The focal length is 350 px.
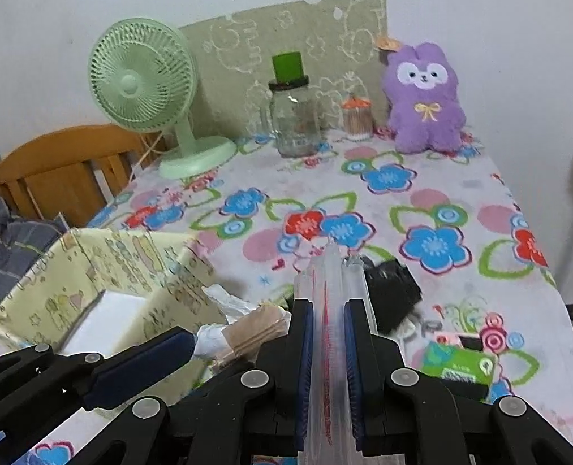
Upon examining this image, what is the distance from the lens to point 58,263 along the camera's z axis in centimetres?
33.7

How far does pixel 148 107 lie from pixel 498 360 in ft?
2.005

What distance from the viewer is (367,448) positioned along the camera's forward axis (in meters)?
0.068

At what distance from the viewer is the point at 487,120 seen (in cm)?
62.6

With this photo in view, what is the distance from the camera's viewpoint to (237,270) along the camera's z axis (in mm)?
401

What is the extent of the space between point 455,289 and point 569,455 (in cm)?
28.9

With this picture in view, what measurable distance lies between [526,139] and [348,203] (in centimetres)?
49.9

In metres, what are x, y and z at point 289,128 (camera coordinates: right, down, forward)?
(0.003, -0.184, 0.600)

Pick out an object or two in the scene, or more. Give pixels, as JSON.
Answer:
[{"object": "clear plastic sleeve", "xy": [328, 288]}]

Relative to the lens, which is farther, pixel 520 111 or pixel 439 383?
pixel 520 111

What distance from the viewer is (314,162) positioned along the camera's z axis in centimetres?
59.9

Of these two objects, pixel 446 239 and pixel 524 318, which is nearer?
pixel 524 318

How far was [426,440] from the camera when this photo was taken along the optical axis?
0.057 m

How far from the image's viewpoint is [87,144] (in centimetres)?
85.7

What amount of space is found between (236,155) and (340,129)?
0.229m

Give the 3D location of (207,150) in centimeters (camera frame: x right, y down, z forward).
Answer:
(-16.7, -16.9, 70.1)

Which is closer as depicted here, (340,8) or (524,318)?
(524,318)

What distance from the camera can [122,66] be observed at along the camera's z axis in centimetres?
49.6
